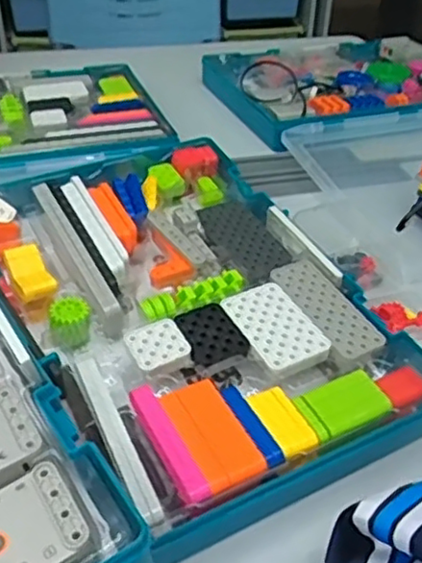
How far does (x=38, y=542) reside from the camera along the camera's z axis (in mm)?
299

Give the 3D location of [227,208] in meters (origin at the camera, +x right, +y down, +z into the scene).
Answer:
(0.015, -0.066, 0.586)

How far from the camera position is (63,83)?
81.9cm

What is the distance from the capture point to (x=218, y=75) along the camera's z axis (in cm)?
88.6

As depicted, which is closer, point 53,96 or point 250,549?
point 250,549

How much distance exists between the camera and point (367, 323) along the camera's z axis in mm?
465

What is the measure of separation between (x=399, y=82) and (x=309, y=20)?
144.8 cm

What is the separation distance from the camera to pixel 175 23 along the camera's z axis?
1.512 metres

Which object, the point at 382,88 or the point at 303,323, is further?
the point at 382,88

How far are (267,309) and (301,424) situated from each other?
0.101m

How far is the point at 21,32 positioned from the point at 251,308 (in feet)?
5.871

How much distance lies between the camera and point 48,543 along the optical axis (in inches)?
11.73

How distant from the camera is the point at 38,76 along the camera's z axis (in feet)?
2.796

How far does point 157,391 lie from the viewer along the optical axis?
1.372ft

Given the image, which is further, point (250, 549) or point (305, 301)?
point (305, 301)

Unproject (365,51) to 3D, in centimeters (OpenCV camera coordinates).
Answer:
(24.2, -36.0, 100.6)

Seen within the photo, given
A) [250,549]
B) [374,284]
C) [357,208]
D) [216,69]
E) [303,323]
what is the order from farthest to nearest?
[216,69] → [357,208] → [374,284] → [303,323] → [250,549]

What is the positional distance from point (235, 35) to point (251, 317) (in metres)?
1.888

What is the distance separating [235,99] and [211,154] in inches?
10.03

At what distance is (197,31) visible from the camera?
1.523m

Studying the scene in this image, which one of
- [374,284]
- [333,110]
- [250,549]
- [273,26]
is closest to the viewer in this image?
[250,549]

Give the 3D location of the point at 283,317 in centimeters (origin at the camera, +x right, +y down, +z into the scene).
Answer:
(5.2, 2.6, 47.1)

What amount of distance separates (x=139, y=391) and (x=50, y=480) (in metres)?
0.103
